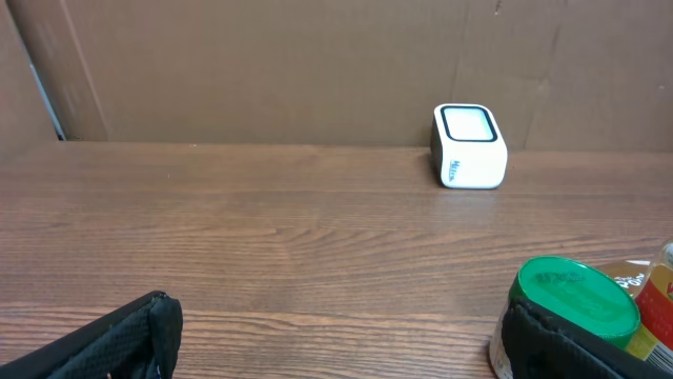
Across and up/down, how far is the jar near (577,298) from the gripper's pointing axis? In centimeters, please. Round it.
You'd move 15 centimeters right and 8 centimeters down.
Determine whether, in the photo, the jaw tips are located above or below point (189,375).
In the photo, the jaw tips are above point (189,375).
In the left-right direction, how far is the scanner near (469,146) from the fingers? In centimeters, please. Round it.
From here, 18 centimeters right.
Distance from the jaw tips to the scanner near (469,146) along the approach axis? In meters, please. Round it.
About 0.38 meters, forward only.
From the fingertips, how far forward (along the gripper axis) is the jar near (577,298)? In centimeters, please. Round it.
9 centimeters along the approach axis.
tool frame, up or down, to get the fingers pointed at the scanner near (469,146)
It's down in the gripper's frame.
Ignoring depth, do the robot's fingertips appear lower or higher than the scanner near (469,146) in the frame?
In the frame, the robot's fingertips appear lower than the scanner near (469,146).
